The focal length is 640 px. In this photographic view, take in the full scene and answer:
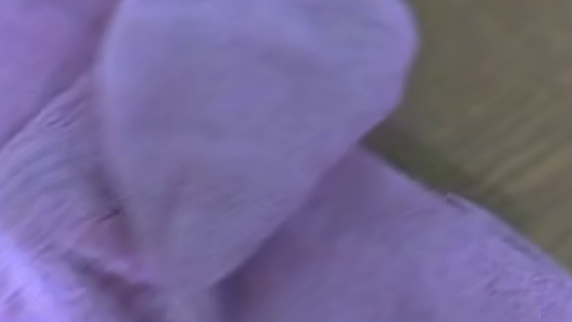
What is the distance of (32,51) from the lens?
0.650 ft

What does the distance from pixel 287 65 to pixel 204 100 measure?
0.027m

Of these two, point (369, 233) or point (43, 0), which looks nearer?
point (369, 233)

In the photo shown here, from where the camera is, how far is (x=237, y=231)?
16.5 cm

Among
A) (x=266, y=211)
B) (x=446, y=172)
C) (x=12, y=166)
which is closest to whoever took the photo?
(x=266, y=211)

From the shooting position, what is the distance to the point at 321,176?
0.573ft

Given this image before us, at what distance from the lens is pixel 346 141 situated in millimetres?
177

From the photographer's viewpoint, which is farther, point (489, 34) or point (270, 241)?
point (489, 34)

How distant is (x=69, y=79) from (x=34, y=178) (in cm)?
3.4

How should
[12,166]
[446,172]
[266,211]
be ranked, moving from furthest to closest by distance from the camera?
[446,172] > [12,166] > [266,211]

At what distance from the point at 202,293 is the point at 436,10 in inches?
5.69

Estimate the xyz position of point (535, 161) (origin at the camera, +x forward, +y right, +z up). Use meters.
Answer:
(0.229, 0.086, 0.000)

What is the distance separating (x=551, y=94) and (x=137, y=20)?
0.487ft

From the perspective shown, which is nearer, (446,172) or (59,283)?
(59,283)

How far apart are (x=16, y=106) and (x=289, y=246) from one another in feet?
0.327

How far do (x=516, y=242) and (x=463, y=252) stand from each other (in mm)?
21

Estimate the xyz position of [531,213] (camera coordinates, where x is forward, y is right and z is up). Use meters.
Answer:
(0.224, 0.083, -0.018)

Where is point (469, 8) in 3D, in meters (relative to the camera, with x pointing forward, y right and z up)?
(0.244, 0.068, 0.057)

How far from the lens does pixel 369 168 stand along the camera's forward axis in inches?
7.15

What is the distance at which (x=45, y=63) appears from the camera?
0.649 feet

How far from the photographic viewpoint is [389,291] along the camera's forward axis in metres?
0.170

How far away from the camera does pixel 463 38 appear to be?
241 millimetres

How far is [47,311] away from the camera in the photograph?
17.8cm
